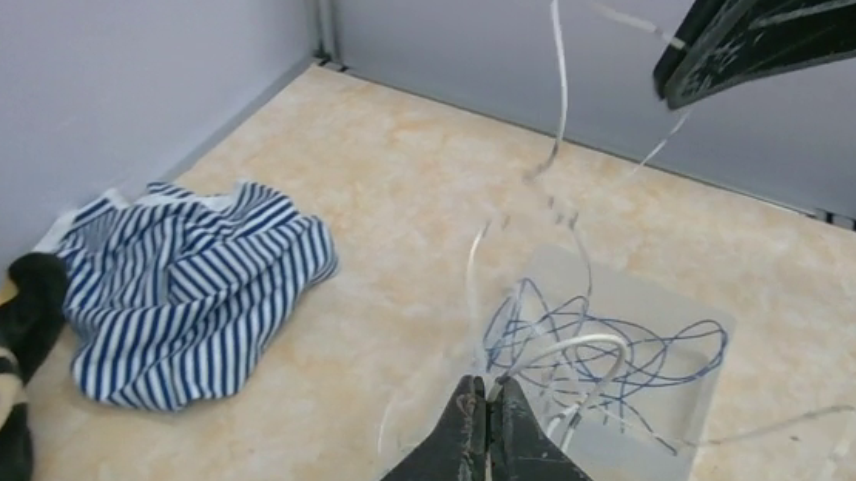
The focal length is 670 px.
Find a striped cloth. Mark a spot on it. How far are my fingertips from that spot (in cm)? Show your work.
Where the fingertips would meet: pixel (490, 395), depth ~ 14.9 cm
Striped cloth: pixel (192, 265), depth ~ 52.5 cm
Ahead = object depth - fingertip depth = 52.5 - 14.9 = 37.6 cm
Right of the fingertips ~ -23.6 cm
Down from the fingertips ~ -5.3 cm
Distance = sqrt(ahead**2 + right**2 + down**2) = sqrt(37.6**2 + (-23.6)**2 + (-5.3)**2) = 44.7 cm
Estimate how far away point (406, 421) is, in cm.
50.6
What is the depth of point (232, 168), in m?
0.68
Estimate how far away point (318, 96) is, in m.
0.77
